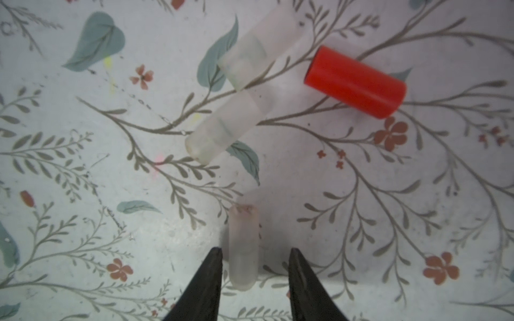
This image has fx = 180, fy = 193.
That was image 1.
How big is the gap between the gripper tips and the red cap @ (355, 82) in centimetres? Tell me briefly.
Distance from the fingertips to the red cap @ (355, 82): 9.1 cm.
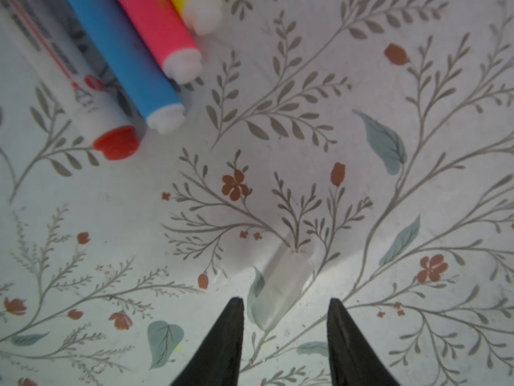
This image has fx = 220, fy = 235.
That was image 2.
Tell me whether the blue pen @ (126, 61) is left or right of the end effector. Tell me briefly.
Measured against the claw, the blue pen @ (126, 61) lies left.
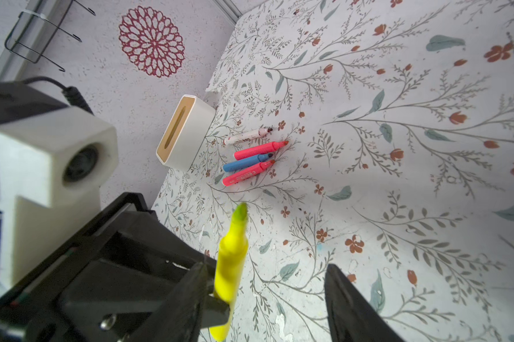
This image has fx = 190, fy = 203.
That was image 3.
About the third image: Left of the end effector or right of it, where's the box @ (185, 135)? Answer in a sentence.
To grasp the box @ (185, 135), the jaws have to slide left.
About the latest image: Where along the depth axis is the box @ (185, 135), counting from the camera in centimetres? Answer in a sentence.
Looking through the camera, the box @ (185, 135) is about 47.4 cm away.
